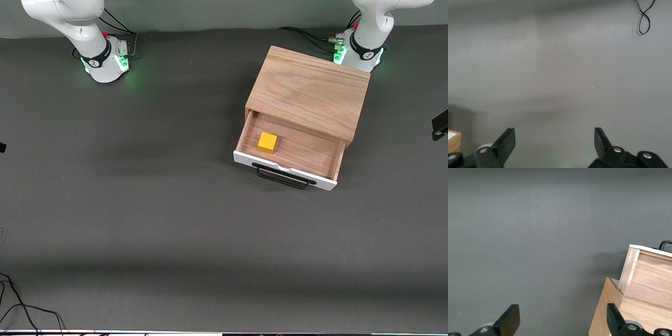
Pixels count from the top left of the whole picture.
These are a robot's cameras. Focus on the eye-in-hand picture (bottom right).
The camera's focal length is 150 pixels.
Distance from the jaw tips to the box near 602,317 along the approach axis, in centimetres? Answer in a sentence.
To be level with the box near 602,317, the gripper must still advance 32.4 centimetres.
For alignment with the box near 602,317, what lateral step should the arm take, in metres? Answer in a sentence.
The side offset from the fingertips to the box near 602,317 works out to 0.108 metres to the right.
